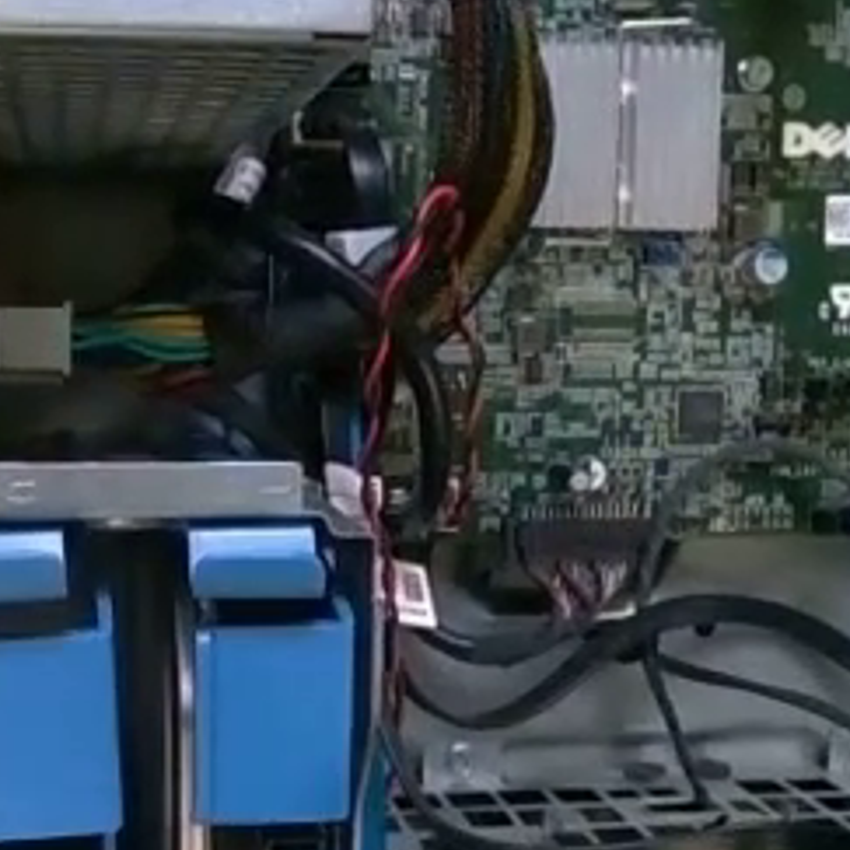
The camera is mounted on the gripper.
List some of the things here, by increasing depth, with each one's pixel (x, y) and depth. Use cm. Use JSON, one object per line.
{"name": "blue plastic drive caddy", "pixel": [274, 634], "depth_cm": 17.6}
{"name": "black cable", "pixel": [288, 246], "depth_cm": 23.9}
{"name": "multicolored wire bundle", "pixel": [152, 337], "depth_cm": 24.1}
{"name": "red wire", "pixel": [438, 215], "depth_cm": 24.8}
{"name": "black cable", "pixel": [225, 407], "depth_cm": 25.9}
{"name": "black cable", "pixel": [508, 645], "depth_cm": 31.7}

